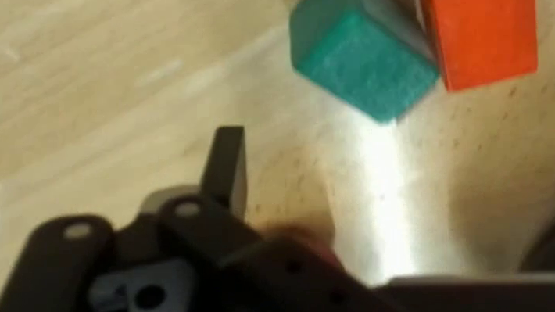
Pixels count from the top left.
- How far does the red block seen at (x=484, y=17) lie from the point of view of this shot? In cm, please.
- about 14.9cm
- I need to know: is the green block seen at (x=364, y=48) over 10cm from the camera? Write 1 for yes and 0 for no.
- 1
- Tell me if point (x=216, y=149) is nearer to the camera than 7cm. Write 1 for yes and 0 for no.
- 0
